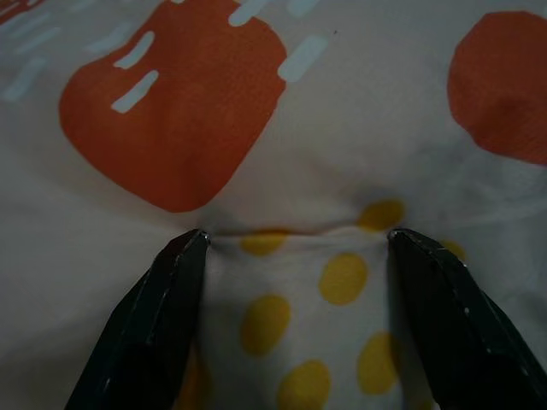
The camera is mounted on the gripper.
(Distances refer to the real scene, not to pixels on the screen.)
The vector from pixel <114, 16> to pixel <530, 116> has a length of 0.143 metres.
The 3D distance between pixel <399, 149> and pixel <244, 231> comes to 0.050 metres.
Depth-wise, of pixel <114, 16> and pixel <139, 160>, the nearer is pixel <139, 160>.
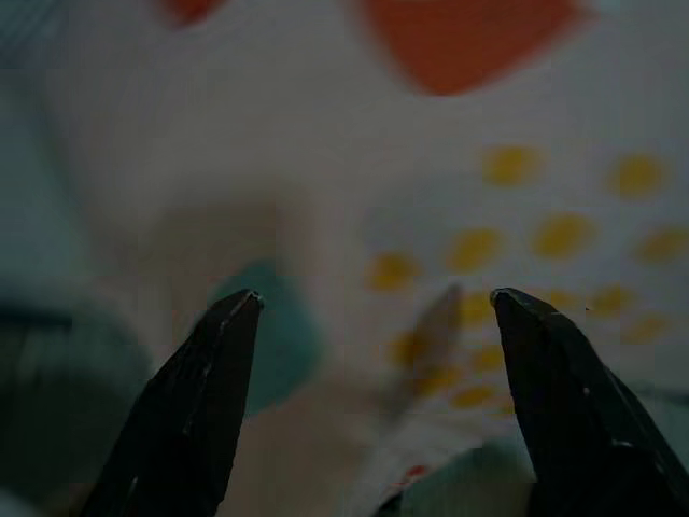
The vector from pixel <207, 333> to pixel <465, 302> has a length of 0.095 metres.
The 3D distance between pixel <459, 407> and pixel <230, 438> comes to 0.113 metres.
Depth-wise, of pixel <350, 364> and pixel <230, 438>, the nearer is pixel <230, 438>.
